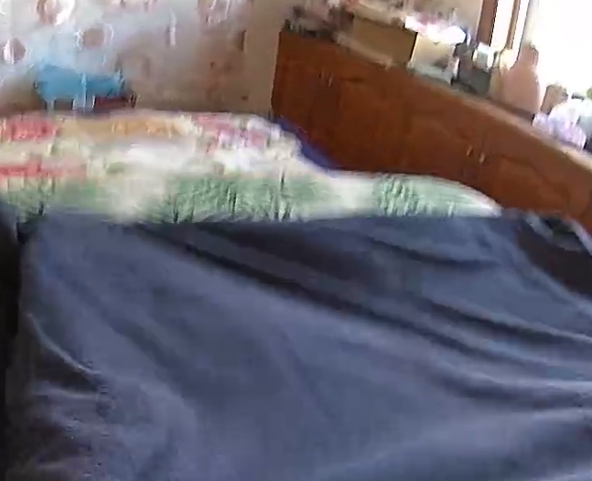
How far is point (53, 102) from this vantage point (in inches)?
71.37

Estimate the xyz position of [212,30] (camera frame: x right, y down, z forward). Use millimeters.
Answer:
(-278, -847, 2149)

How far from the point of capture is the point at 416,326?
0.332 meters

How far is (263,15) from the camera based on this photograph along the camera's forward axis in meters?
2.235

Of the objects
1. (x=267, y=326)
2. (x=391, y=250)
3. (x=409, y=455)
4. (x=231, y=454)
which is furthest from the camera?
(x=391, y=250)

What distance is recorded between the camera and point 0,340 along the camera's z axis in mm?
228

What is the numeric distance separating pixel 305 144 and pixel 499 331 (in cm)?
132.1

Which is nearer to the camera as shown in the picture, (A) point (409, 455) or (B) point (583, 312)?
(A) point (409, 455)

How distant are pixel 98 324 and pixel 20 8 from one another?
1.932 meters

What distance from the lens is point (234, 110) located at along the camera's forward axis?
2.357m

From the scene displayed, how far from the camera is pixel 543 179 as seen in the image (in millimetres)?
1450

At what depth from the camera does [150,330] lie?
0.826ft

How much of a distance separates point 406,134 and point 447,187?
50.49 inches

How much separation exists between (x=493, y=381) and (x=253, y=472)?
0.553 feet

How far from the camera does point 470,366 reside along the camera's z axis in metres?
0.312

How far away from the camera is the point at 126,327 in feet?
0.807

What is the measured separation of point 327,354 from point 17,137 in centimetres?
121.5

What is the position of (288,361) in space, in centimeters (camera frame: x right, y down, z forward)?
(-0.3, 5.6, 26.2)

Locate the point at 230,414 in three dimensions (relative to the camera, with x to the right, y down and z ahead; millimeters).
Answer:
(-25, 70, 219)

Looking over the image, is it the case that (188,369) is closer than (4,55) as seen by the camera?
Yes

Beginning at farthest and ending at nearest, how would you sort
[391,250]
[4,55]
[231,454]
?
[4,55] → [391,250] → [231,454]

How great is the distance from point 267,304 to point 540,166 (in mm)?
1377

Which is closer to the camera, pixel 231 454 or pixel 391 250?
pixel 231 454
